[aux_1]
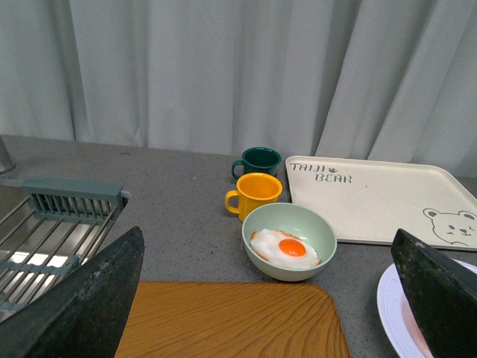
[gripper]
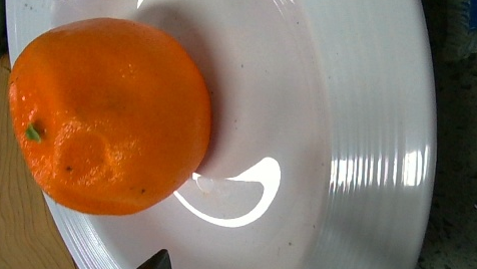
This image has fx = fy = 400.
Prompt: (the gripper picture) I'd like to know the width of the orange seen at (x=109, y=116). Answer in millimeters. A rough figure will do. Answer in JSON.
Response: {"result_mm": 71}

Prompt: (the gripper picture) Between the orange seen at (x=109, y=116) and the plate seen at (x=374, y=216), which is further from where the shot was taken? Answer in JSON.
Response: {"result": "orange"}

